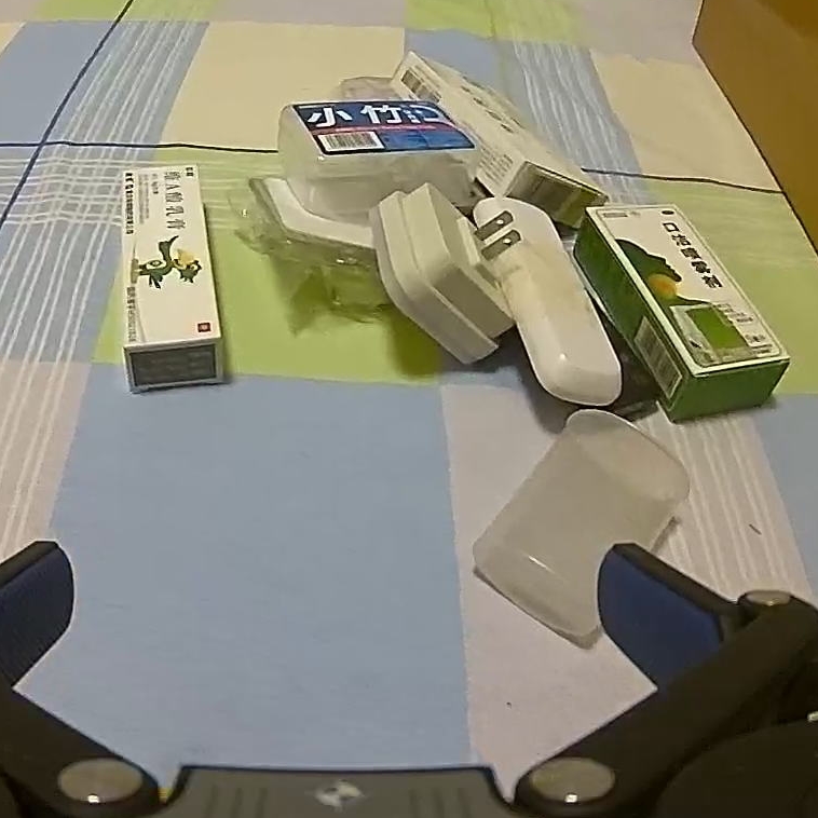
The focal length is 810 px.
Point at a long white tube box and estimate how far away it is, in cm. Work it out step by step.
Location: (174, 282)
Edges: (124, 283), (212, 273)
Size in the image = sqrt((212 - 124)^2 + (283 - 273)^2) = 89 px
True size: about 3.7 cm
Depth = focal length * true size / size in the image = 810 * 3.7 / 89 = 33.7 cm
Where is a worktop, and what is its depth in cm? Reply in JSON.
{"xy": [249, 487], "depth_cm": 29.4}
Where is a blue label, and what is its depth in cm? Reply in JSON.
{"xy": [379, 137], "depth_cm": 34.8}
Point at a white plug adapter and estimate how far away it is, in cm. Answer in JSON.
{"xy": [444, 271], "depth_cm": 30.3}
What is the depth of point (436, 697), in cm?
24.2
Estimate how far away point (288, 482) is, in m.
0.30
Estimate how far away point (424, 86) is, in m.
0.42
